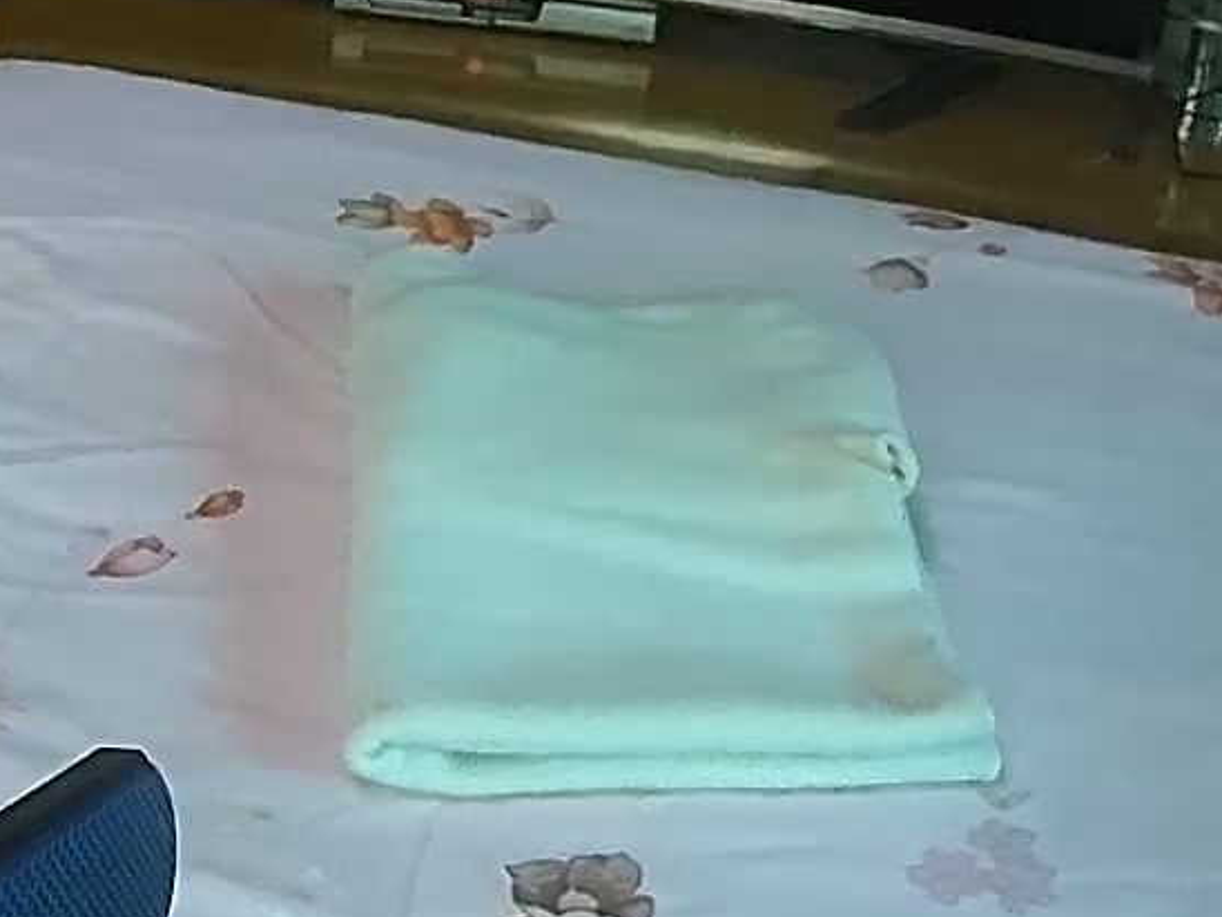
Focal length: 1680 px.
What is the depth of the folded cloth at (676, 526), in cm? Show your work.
Real span: about 18.4 cm
Edge pixels: (352, 521), (919, 531)
Apparent span = sqrt((919 - 352)^2 + (531 - 521)^2) = 567 px
Depth = focal length * real span / apparent span = 1680 * 18.4 / 567 = 54.5 cm
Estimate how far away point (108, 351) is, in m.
0.636
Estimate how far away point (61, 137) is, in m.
0.818
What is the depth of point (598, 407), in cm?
58.3
